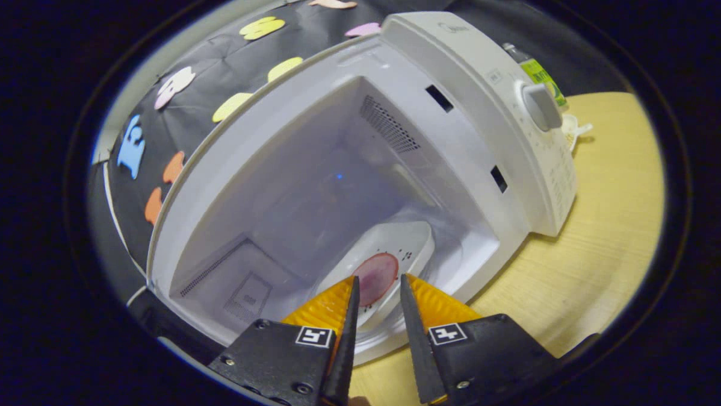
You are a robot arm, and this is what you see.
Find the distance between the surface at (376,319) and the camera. approx. 15.4 centimeters
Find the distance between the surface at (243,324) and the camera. approx. 17.2 centimeters
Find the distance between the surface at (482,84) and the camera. approx. 7.4 centimeters
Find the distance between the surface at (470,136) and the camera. approx. 10.5 centimeters
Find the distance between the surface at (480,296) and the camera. approx. 14.7 centimeters
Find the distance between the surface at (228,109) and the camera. approx. 41.4 centimeters
